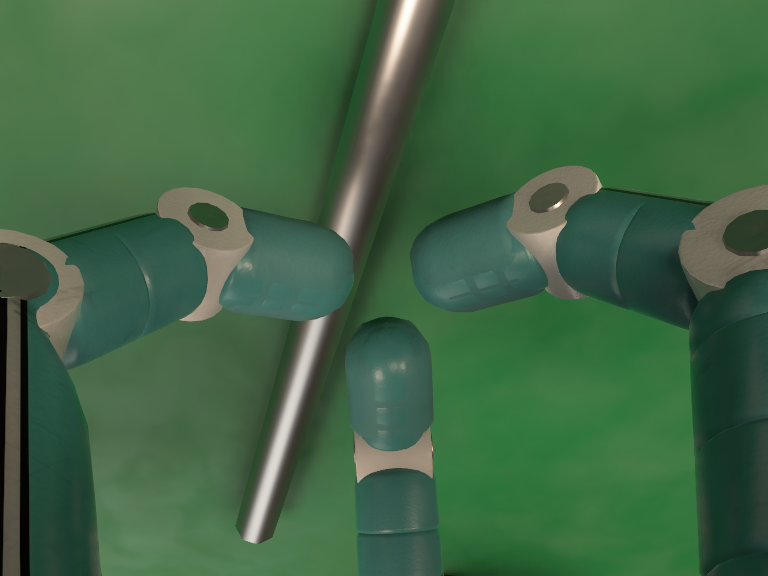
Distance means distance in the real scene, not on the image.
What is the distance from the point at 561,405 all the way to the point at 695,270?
5.97 inches

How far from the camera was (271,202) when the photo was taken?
16.7 cm

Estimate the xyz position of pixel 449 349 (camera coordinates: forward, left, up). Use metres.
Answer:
(0.201, -0.021, -0.020)

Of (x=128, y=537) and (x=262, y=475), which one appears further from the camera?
(x=128, y=537)

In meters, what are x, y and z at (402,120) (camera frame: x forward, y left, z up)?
(0.139, -0.004, 0.037)

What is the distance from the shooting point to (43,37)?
0.140 meters

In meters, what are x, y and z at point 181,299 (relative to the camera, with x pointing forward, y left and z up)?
(0.094, 0.030, -0.002)

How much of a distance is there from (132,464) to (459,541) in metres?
0.137

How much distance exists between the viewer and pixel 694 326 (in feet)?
0.242

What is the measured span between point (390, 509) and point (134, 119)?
0.108m

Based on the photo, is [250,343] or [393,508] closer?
[393,508]

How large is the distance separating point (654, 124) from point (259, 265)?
10.8 cm

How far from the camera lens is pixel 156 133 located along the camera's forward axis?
0.506ft

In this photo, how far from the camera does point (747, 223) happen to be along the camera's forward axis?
0.245ft

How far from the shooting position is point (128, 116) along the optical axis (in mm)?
151

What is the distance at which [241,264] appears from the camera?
0.102 m

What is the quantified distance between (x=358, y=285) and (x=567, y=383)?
0.267 ft

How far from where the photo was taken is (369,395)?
4.97 inches

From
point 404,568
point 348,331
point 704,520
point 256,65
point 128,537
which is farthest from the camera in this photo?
point 128,537

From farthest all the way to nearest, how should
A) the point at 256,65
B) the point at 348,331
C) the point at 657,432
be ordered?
the point at 657,432
the point at 348,331
the point at 256,65

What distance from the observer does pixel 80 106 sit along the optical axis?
0.491 ft

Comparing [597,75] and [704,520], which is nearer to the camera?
[704,520]

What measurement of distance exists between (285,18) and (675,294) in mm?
102
